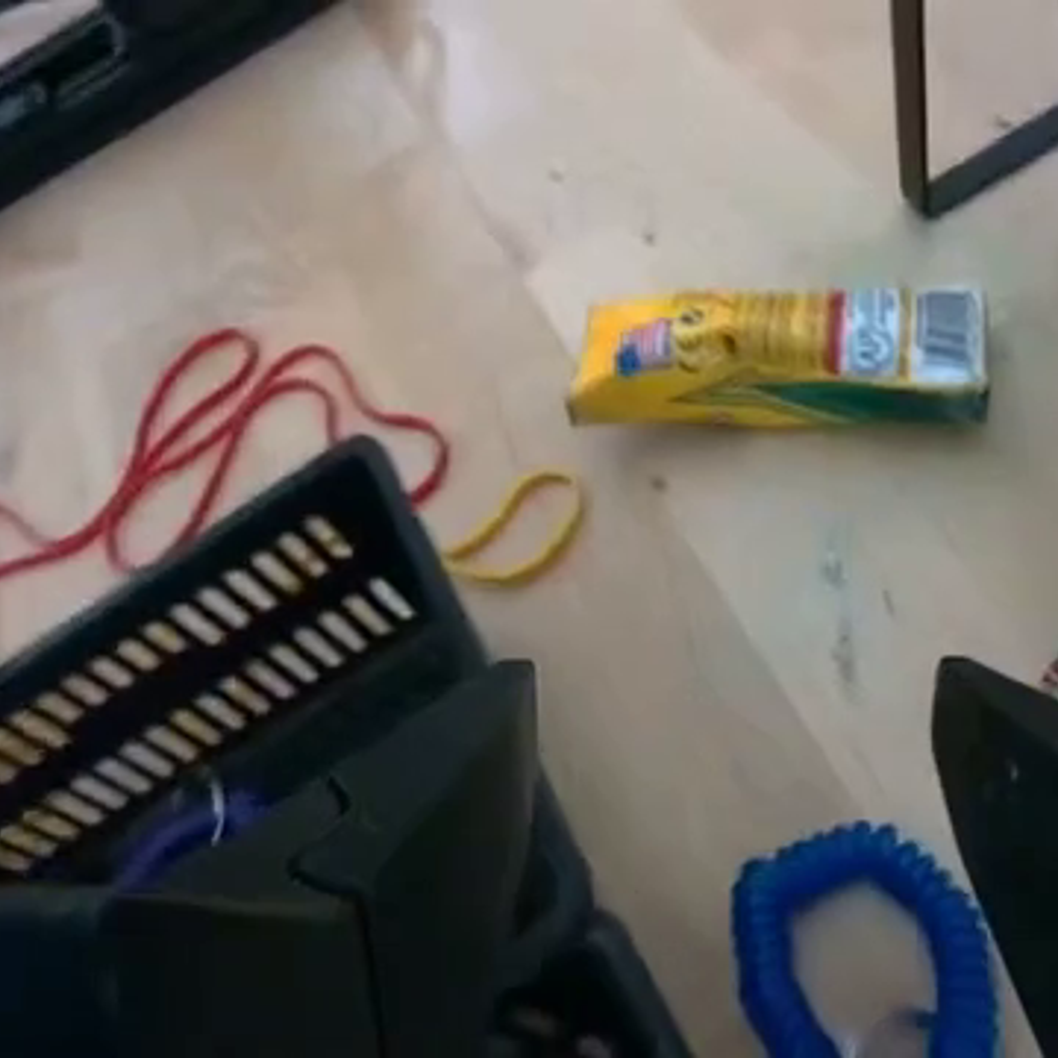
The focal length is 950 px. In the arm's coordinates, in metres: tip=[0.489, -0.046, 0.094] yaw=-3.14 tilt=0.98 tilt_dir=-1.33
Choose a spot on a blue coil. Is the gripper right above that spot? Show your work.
Blue coil: pixel (859, 853)
Spot straight below the gripper: (847, 864)
Error right in the picture: about 0.002 m
Error up in the picture: about 0.002 m
Picture right, in the arm's axes = (cos(yaw), sin(yaw)) = (cos(-3.14), sin(-3.14)) = (-1.000, -0.002)
Picture up, in the arm's axes = (-sin(yaw), cos(yaw)) = (0.002, -1.000)
Move = error right * picture right + error up * picture up = 0.002 * (-1.000, -0.002) + 0.002 * (0.002, -1.000) = (-0.002, -0.002) m
Goal = tip + move = (0.489, -0.046) + (-0.002, -0.002) = (0.487, -0.048) m
Distance to move = sqrt((-0.002)^2 + (-0.002)^2) = 0.003 m
Lined up (within 0.02 m)? 0.003 < 0.02, so yes
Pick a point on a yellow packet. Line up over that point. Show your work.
Yellow packet: pixel (774, 357)
Spot straight below the gripper: (847, 864)
Error right in the picture: about -0.001 m
Error up in the picture: about 0.105 m
Picture right, in the arm's axes = (cos(yaw), sin(yaw)) = (cos(-3.14), sin(-3.14)) = (-1.000, -0.002)
Picture up, in the arm's axes = (-sin(yaw), cos(yaw)) = (0.002, -1.000)
Move = error right * picture right + error up * picture up = -0.001 * (-1.000, -0.002) + 0.105 * (0.002, -1.000) = (0.001, -0.105) m
Goal = tip + move = (0.489, -0.046) + (0.001, -0.105) = (0.490, -0.151) m
Distance to move = sqrt(0.001^2 + (-0.105)^2) = 0.105 m
Lined up before moving (within 0.02 m)? 0.105 >= 0.02, so no
